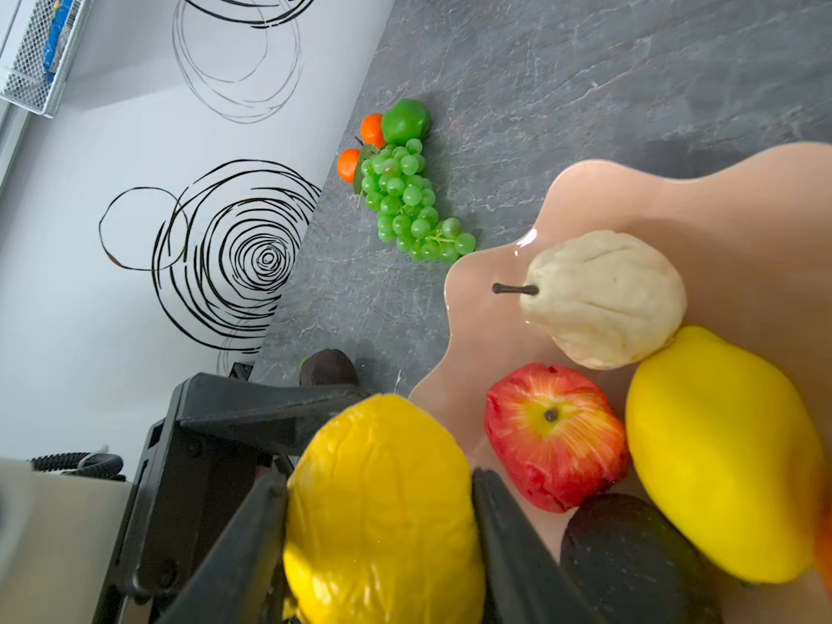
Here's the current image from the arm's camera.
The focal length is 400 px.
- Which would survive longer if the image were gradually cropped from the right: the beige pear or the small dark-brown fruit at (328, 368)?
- The small dark-brown fruit.
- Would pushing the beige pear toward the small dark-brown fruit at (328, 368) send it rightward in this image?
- No.
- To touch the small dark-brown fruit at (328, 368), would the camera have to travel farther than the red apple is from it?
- Yes.
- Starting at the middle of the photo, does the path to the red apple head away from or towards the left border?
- Away from.
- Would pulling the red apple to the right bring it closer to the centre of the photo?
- No.
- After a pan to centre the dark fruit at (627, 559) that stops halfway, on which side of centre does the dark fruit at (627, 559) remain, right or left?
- Right.
